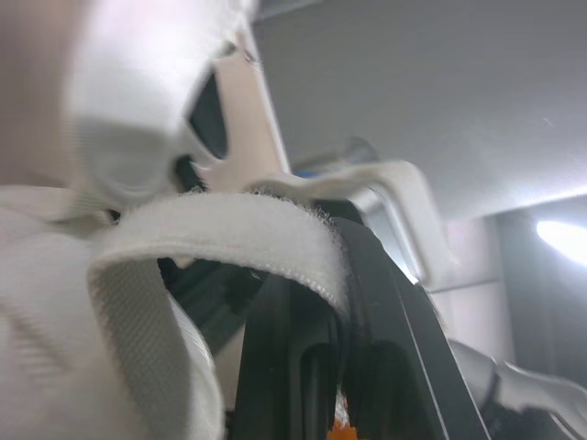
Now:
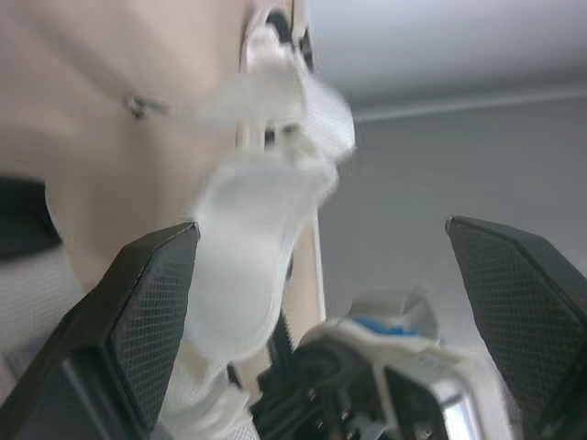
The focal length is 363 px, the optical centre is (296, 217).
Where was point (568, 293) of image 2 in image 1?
on the gripper
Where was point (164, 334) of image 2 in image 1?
on the gripper
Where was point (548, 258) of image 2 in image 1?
on the gripper
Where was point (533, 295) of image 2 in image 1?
on the gripper
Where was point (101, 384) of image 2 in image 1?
on the gripper
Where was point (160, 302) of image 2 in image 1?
on the gripper
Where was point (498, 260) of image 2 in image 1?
on the gripper
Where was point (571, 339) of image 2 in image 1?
on the gripper
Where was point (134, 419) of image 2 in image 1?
on the gripper
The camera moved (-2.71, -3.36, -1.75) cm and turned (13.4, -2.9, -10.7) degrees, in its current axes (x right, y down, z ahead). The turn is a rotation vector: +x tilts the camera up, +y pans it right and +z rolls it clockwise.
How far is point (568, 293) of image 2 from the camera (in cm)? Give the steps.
In image 1: it moves with the camera, so can't triangulate
Estimated depth ≈ 6.2 cm
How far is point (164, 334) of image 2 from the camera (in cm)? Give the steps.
In image 1: it moves with the camera, so can't triangulate
Estimated depth ≈ 7.3 cm
